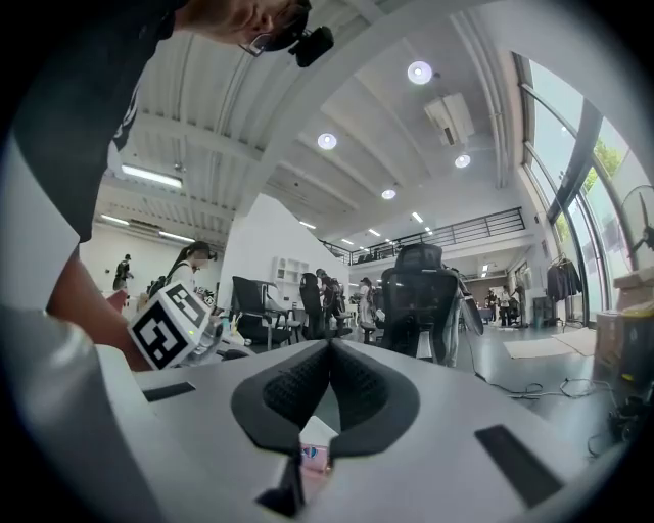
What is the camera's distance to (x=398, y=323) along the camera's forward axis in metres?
0.912

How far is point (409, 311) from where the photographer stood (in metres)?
0.898

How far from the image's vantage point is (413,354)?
832 millimetres

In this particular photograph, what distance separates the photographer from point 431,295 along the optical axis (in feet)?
2.826

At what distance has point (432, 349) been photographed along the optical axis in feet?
2.643

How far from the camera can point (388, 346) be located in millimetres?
923

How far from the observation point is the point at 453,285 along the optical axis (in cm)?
82.3

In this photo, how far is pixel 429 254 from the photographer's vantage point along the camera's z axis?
91.6 centimetres
